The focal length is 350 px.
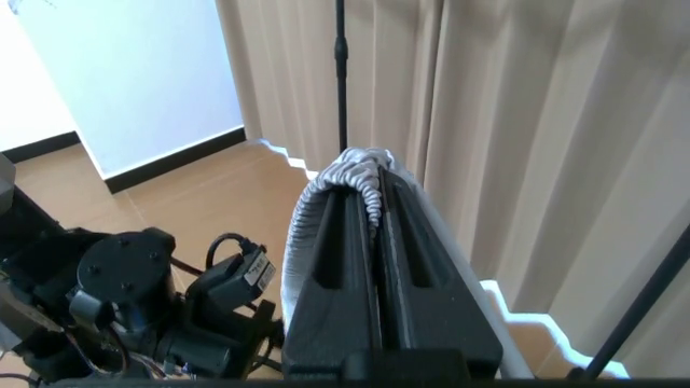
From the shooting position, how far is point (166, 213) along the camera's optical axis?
1.66 metres

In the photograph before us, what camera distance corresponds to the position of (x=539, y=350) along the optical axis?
98.7 cm

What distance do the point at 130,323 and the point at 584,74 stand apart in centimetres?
83.6

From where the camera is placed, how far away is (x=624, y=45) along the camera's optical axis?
2.046ft

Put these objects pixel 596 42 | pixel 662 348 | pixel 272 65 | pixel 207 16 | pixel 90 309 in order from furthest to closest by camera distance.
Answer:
pixel 207 16 → pixel 272 65 → pixel 662 348 → pixel 596 42 → pixel 90 309

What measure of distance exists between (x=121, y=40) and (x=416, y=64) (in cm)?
150.9

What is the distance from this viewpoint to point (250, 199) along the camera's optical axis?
166.9 centimetres

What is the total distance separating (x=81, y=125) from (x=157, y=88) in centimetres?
41.0

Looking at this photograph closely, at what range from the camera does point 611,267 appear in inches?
33.01

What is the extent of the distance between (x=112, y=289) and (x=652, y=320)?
111.2 cm

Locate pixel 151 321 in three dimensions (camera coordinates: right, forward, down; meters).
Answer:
(-0.155, 0.278, 0.102)

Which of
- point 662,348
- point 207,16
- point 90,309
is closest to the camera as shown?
point 90,309

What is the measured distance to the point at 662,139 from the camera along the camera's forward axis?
0.65 m

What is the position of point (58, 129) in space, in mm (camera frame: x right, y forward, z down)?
(-1693, 2049, -380)

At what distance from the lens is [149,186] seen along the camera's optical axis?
72.99 inches

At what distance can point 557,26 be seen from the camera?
26.24 inches

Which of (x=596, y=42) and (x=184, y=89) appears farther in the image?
(x=184, y=89)

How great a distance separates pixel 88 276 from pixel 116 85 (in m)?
1.86

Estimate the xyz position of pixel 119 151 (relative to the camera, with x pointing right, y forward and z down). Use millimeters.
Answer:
(-1219, 1879, -230)

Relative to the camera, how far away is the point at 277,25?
48.67 inches

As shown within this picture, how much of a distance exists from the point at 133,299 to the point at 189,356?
2.50 inches

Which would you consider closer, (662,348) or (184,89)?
(662,348)
